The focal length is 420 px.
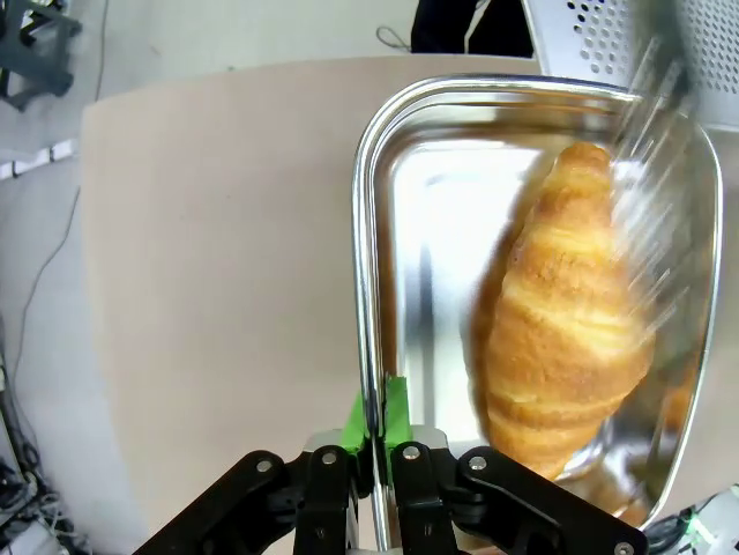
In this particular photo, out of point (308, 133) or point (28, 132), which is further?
point (28, 132)

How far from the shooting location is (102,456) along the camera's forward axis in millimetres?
1202

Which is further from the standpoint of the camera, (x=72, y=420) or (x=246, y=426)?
(x=72, y=420)

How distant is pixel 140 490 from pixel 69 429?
3.795 feet

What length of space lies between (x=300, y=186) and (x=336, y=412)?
22.2 centimetres

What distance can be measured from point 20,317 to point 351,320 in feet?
4.74

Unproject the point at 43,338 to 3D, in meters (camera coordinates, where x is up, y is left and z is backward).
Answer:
(-0.188, 1.136, -1.145)

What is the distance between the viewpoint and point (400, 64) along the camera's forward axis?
0.37 meters

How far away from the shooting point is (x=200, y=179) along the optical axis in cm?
37.8

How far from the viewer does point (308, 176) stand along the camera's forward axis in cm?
38.0

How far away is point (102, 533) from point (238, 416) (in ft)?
5.08

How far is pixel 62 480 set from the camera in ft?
3.98

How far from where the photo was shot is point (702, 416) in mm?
422

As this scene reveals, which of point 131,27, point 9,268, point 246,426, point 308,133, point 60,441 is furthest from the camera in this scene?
point 60,441

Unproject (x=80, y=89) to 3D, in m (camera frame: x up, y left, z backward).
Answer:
(0.631, 0.938, -1.031)

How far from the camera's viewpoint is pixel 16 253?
3.617 feet

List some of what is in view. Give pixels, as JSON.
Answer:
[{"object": "bread", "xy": [564, 334]}, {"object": "steel airtight container", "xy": [375, 208]}]

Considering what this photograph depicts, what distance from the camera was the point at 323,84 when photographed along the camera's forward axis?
371 mm
